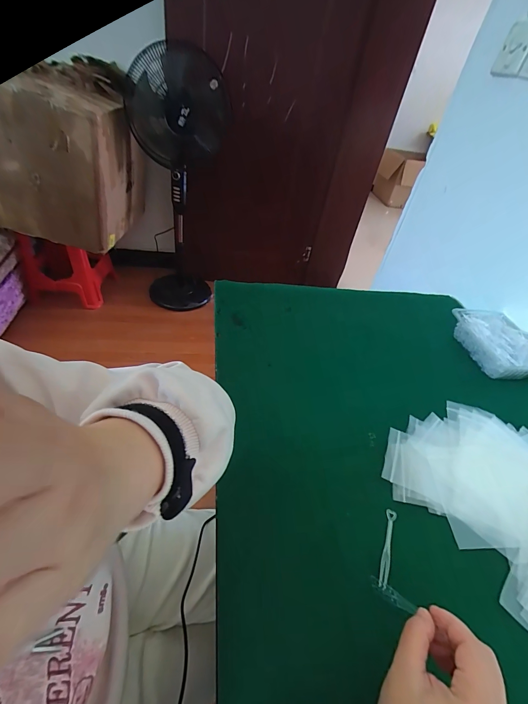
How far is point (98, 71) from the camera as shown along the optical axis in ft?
4.62

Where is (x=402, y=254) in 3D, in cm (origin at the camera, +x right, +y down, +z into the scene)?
(51.4, -36.2, 118.9)

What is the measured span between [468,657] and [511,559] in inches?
7.58

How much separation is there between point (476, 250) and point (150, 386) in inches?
48.07

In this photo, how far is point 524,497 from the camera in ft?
1.34

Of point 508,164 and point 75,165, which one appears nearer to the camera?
point 508,164

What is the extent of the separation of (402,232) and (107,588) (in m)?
1.21

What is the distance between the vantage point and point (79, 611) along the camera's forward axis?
0.850 ft

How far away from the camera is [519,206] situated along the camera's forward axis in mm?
950

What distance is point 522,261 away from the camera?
1.03 metres

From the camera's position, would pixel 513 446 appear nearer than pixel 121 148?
Yes

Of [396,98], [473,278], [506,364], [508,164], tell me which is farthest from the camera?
[396,98]

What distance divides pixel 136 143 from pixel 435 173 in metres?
1.16

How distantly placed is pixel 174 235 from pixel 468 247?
1.46m

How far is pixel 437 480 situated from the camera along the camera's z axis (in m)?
0.42

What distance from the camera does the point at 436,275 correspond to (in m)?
1.19

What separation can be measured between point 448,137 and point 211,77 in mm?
949

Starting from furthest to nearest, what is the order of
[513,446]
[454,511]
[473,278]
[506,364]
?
1. [473,278]
2. [506,364]
3. [513,446]
4. [454,511]

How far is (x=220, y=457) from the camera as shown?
0.811ft

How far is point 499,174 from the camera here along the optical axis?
0.91 metres

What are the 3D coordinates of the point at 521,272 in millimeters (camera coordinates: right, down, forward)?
(845, -262, 1050)

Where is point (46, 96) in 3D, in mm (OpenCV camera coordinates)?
(-752, -881, 1102)

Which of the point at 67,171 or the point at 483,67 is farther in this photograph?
the point at 67,171
